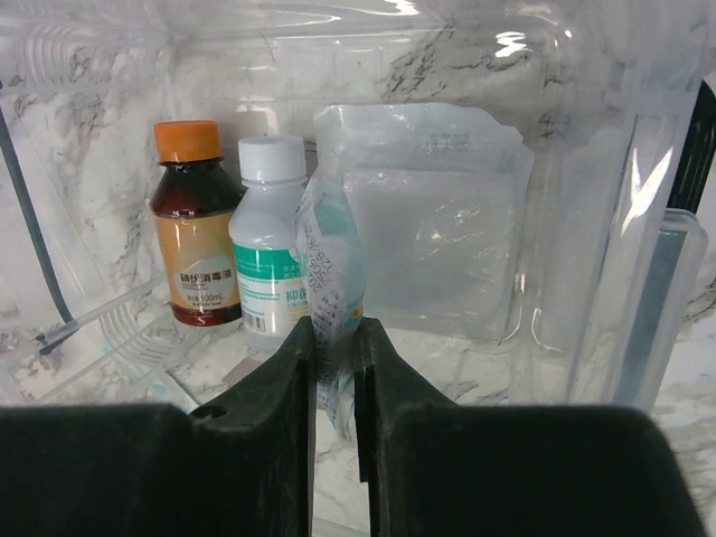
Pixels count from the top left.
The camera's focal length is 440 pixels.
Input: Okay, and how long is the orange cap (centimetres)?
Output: 2.7
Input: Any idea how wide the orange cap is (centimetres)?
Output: 1.8
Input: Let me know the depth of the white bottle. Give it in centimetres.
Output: 19.3
